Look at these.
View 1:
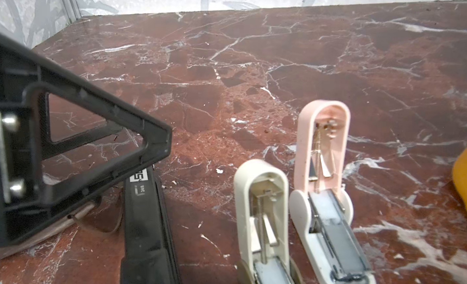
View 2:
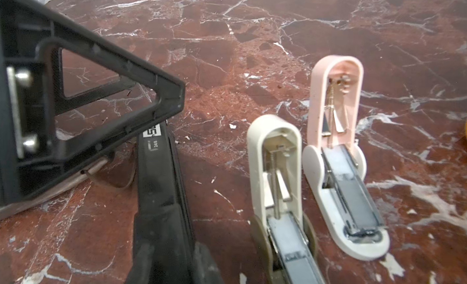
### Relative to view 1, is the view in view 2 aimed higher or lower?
lower

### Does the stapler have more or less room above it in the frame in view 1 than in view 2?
more

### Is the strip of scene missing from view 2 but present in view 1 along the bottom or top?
top

